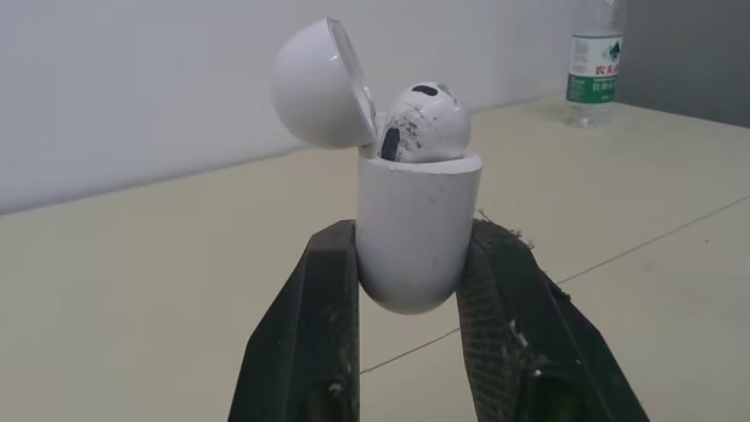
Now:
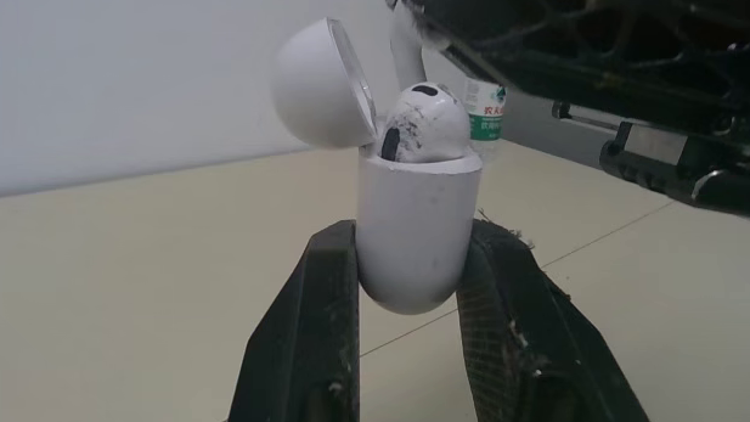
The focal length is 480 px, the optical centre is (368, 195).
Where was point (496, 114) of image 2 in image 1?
[609, 74]
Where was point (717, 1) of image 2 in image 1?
moved
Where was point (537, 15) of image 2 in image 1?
moved
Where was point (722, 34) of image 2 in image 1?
moved
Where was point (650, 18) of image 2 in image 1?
moved
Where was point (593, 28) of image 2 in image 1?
moved
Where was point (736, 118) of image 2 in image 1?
moved
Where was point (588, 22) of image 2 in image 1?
moved
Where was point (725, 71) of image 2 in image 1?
moved
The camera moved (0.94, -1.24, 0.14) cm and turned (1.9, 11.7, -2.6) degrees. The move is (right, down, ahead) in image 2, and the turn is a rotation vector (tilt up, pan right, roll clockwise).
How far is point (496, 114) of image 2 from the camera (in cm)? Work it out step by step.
Match in image 1: (609, 74)
Lens distortion: small
With the camera's turn undone = (609, 74) rotated by (-1.9, -11.7, 2.6) degrees = (499, 107)
Parallax in y = 107 - 114 = -7 px, too small to triangulate
Depth ≈ 70.4 cm
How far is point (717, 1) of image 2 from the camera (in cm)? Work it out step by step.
Match in image 1: it moved, so can't triangulate
Depth ≈ 7.5 cm
